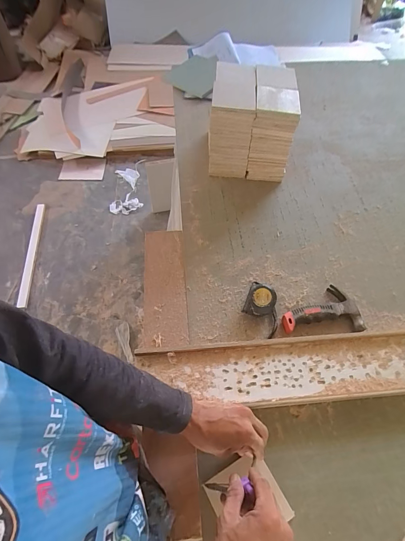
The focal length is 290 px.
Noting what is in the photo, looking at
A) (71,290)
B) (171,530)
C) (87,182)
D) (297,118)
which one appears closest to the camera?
(171,530)

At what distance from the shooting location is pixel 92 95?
1907 millimetres

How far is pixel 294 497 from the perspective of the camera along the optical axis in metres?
0.454

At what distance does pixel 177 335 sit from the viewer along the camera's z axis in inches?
22.78

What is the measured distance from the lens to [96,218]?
66.89 inches

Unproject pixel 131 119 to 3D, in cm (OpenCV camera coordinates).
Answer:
(-45.6, -96.4, 187.1)

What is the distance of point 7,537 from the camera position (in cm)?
22.0

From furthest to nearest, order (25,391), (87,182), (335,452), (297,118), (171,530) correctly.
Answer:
(87,182)
(297,118)
(335,452)
(171,530)
(25,391)

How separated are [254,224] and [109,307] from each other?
97.4 cm

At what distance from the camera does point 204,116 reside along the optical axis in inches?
37.54

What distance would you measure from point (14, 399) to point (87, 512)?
0.446ft

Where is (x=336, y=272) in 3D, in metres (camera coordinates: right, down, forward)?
(0.300, 0.003, 0.656)

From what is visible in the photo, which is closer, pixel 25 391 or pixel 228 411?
pixel 25 391

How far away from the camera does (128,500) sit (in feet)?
1.151

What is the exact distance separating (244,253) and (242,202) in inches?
5.85

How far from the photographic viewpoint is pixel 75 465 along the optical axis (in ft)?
1.026

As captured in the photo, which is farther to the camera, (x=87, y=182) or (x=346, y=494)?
(x=87, y=182)

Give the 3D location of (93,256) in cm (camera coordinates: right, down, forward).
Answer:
(-58.5, -7.5, 157.0)

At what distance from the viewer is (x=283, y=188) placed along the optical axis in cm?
77.9

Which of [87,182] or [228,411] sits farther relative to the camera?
[87,182]

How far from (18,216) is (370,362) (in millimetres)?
1855

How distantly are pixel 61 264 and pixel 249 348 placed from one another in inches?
52.61

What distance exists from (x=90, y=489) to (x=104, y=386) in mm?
103
